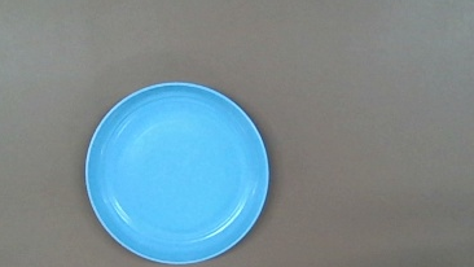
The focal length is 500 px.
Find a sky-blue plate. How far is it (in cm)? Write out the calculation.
Location: (178, 173)
Opposite edges: (84, 173), (270, 173)
Size in pixels = 270 - 84 = 186 px
Real size ≈ 20.3 cm
Depth = focal length · real size / size in pixels = 500 · 20.3 / 186 = 54.6 cm
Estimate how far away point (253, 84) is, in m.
0.55
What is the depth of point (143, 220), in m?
0.57
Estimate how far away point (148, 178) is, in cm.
56.5
